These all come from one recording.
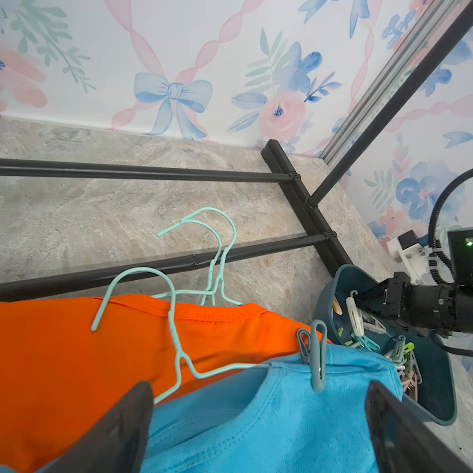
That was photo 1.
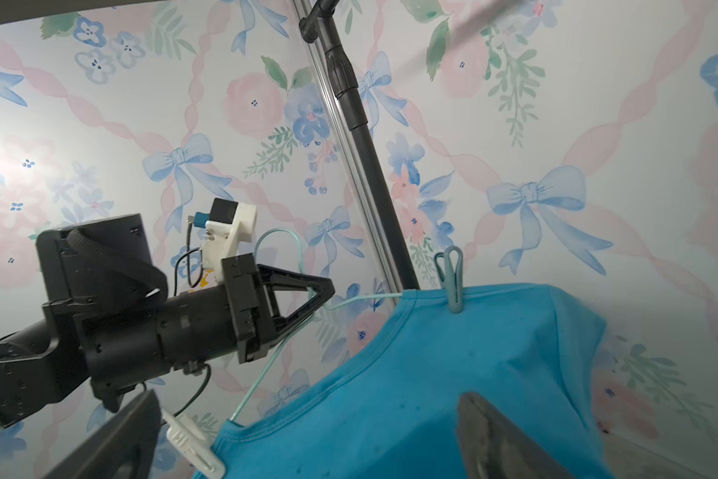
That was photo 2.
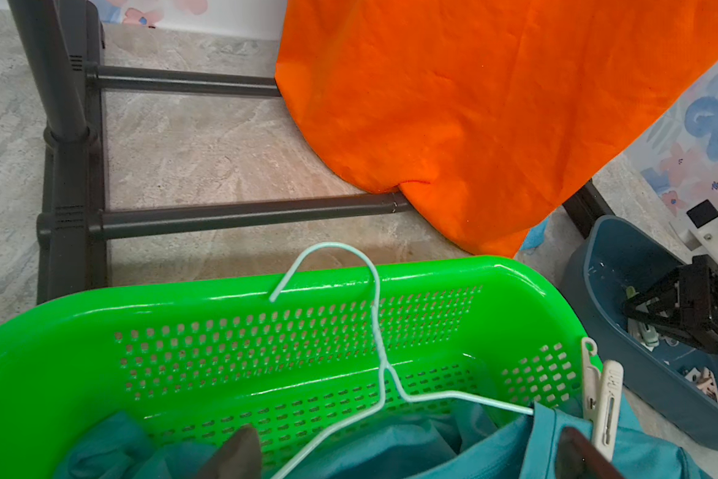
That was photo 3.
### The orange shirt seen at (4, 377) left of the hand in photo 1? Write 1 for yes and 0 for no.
1

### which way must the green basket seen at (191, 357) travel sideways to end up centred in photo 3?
Right

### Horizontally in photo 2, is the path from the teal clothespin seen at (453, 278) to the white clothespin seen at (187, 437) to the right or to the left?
Left

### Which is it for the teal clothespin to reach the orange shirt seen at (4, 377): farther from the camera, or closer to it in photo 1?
Closer

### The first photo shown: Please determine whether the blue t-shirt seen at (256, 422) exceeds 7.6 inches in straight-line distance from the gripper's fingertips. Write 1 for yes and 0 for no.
0

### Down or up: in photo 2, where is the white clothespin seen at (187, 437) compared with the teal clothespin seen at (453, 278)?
Down

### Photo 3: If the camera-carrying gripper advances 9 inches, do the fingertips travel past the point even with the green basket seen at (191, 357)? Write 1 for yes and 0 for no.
1

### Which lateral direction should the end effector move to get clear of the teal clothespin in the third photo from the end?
Left

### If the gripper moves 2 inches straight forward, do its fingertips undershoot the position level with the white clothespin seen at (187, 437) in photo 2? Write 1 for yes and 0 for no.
1

